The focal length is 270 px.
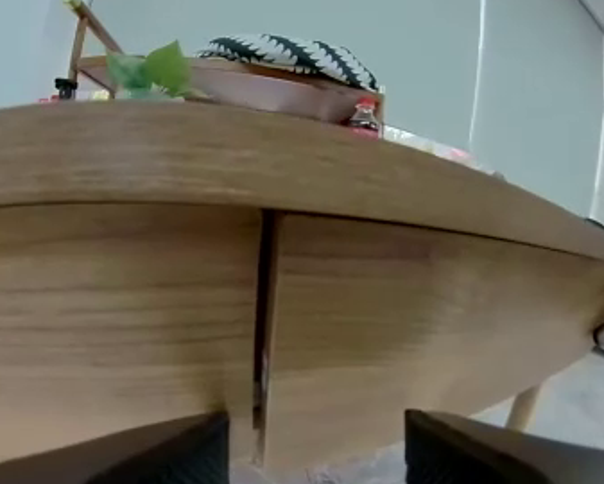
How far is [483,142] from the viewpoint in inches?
48.42

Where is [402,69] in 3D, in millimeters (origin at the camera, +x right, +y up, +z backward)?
(415, 760, -1054)

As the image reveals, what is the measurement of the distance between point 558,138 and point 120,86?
6.259ft

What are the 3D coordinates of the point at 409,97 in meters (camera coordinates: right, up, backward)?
(0.454, 0.642, -1.088)

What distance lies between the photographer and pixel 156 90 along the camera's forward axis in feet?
1.085

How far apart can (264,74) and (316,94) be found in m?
0.130

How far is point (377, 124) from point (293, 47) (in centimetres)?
22.5

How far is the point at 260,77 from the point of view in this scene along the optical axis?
514 millimetres

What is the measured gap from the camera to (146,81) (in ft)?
1.036

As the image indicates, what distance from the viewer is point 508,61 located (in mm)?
1166

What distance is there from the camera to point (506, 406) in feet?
1.662

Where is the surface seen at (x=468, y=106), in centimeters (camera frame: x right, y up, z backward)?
(80.4, 69.9, -116.7)

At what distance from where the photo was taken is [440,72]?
1096mm

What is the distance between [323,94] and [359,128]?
0.197 metres

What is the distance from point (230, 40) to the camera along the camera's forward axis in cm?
48.0

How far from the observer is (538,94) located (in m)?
1.219

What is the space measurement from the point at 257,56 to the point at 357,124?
23.9 centimetres

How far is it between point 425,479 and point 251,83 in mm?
661
